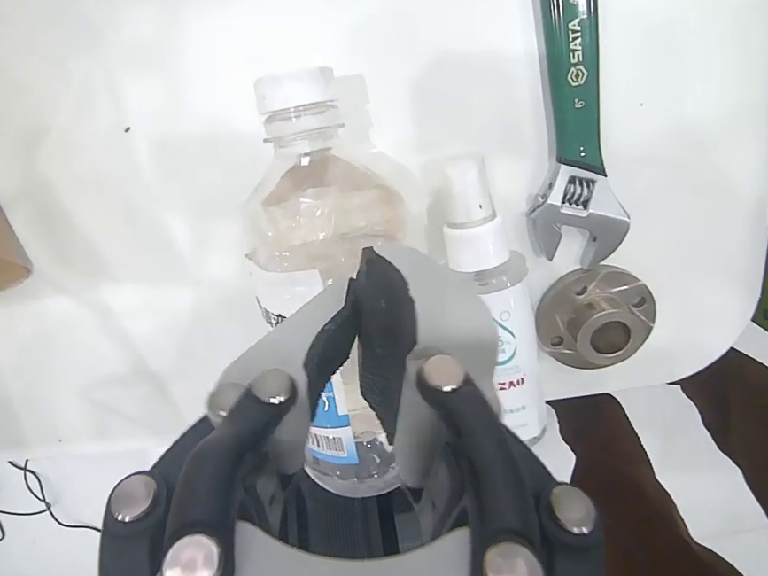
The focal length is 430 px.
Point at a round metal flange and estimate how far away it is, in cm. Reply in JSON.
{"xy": [596, 316], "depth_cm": 19.5}
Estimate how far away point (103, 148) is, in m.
0.21
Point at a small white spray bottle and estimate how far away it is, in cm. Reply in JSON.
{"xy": [478, 252], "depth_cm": 17.8}
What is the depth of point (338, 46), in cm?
17.9
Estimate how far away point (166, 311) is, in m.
0.24
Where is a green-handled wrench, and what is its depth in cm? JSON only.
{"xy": [577, 197], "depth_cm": 18.6}
